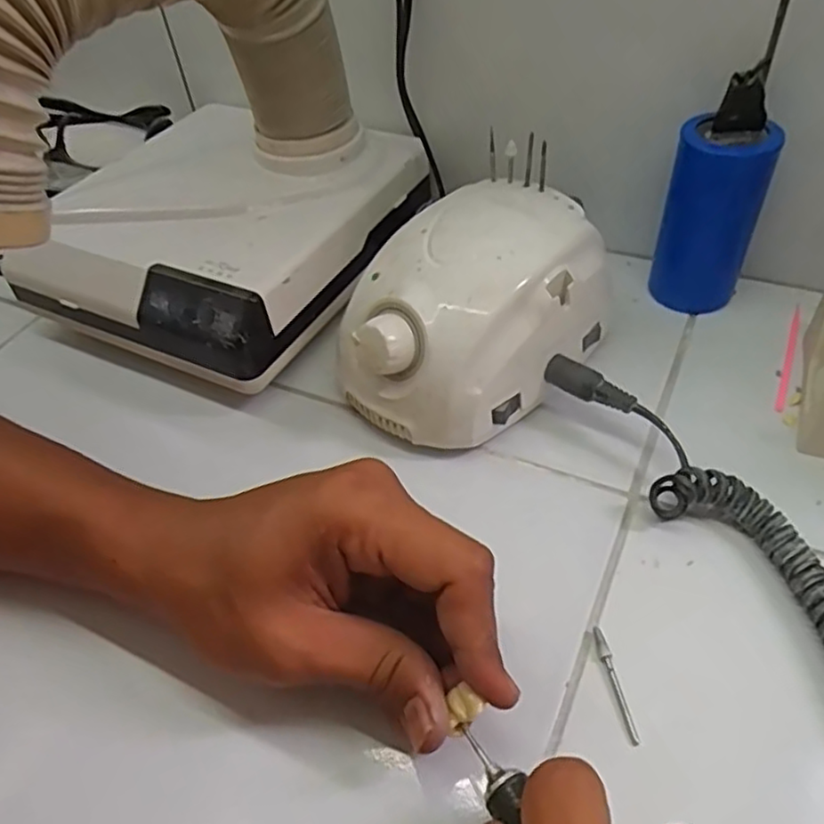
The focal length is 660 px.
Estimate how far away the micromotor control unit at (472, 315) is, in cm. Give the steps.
Edge pixels: (342, 316), (609, 316)
Physical size ≈ 14.1 cm
Size in the image = 609 − 342 = 267 px
Depth = focal length × physical size / size in the image = 660 × 14.1 / 267 = 34.9 cm
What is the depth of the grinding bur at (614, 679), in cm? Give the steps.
Edge pixels: (594, 627), (639, 745)
Physical size ≈ 4.9 cm
Size in the image = √((639 − 594)² + (745 − 627)²) = 126 px
Depth = focal length × physical size / size in the image = 660 × 4.9 / 126 = 25.7 cm
